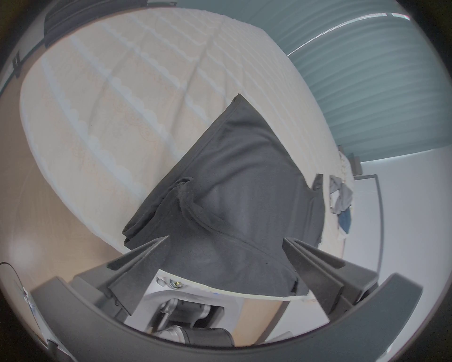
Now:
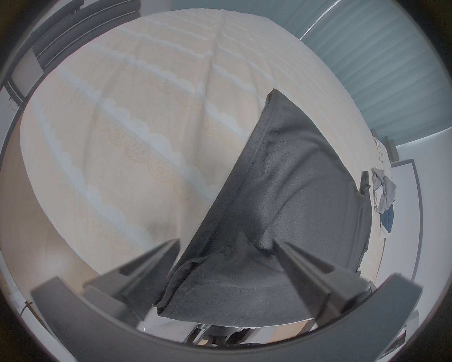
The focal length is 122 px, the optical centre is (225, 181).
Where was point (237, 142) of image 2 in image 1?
[202, 125]
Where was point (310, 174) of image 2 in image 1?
[257, 159]
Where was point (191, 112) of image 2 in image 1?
[174, 100]
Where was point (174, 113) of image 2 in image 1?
[163, 98]
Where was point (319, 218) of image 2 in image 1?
[264, 194]
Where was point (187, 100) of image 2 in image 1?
[173, 91]
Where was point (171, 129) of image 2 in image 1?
[158, 108]
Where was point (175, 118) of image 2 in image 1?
[163, 102]
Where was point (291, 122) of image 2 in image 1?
[247, 119]
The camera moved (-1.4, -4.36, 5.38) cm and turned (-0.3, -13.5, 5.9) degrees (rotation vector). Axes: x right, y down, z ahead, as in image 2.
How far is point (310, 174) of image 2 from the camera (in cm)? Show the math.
In image 1: (257, 159)
Lens distortion: too large to triangulate
Depth ~ 15.8 cm
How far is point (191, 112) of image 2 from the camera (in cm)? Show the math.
In image 1: (174, 100)
Lens distortion: too large to triangulate
Depth ~ 11.7 cm
